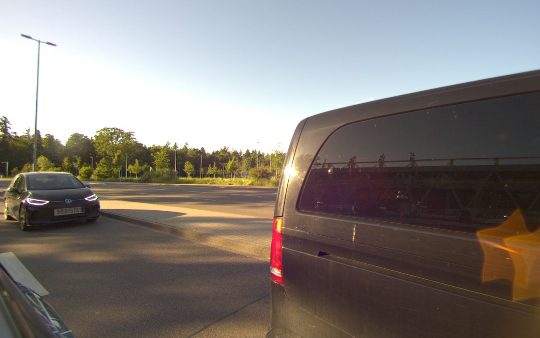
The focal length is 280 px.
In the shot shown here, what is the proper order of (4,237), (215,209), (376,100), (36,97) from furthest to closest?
(36,97)
(215,209)
(4,237)
(376,100)

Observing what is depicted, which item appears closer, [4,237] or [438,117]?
[438,117]

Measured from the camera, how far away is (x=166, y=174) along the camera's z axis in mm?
46986

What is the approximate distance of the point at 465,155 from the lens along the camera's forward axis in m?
1.12

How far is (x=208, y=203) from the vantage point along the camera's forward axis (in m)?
13.9

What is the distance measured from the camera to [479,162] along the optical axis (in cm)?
111

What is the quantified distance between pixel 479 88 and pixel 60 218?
9.53m

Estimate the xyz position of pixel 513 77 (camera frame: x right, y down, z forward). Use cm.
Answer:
(92, -33, 104)

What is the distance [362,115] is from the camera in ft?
4.70

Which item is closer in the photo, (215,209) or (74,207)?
(74,207)

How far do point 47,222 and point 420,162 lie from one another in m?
9.10

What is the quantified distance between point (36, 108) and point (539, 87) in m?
29.9

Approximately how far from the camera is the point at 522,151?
1.01m

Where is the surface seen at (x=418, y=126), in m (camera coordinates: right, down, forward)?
(0.66, -0.17, 1.22)

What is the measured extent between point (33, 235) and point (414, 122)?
28.5ft

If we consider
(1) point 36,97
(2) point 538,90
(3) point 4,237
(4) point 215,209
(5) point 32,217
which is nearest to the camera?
(2) point 538,90

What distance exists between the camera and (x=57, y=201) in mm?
7664

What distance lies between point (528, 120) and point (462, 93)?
0.75ft

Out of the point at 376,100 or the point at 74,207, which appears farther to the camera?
the point at 74,207

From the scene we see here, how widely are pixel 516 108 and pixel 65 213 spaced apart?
945 cm

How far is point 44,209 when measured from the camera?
293 inches

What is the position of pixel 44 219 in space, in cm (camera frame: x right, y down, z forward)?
(-590, 134, 748)

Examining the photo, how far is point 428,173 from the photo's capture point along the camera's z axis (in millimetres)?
1204
